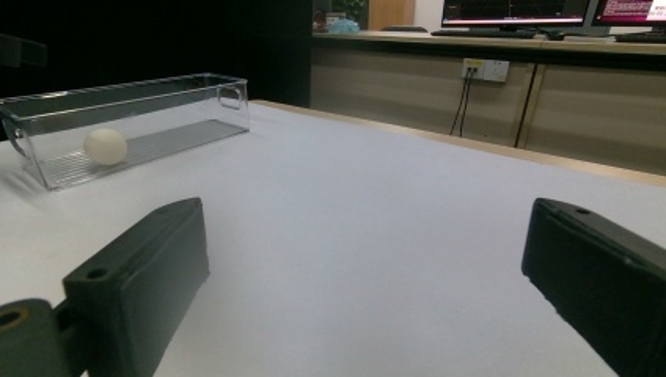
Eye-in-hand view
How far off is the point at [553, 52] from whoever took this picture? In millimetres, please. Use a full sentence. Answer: The point at [553, 52] sits 1246 millimetres from the camera.
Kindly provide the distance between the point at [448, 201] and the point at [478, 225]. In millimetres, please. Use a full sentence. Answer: A straight line from the point at [448, 201] to the point at [478, 225] would be 41 millimetres long.
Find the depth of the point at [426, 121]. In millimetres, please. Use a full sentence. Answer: The distance from the camera to the point at [426, 121] is 1624 millimetres.
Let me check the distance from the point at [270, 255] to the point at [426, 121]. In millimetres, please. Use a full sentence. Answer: Measured point to point, the point at [270, 255] and the point at [426, 121] are 1510 millimetres apart.
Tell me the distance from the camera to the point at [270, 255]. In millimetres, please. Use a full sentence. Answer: The camera is separated from the point at [270, 255] by 243 millimetres.
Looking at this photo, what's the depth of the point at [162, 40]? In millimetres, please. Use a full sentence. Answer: The point at [162, 40] sits 929 millimetres from the camera.
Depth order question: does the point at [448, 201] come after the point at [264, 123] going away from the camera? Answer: No
